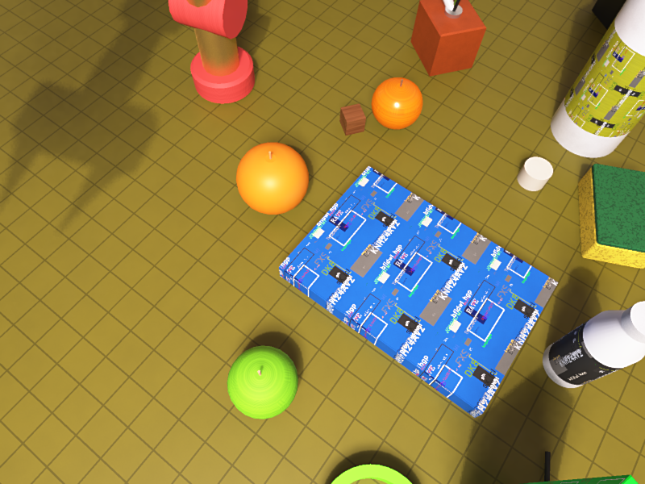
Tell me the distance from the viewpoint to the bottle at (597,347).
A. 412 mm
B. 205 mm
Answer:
A. 412 mm
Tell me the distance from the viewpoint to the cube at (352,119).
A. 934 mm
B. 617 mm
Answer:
B. 617 mm
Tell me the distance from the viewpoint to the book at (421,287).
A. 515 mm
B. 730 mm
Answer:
A. 515 mm
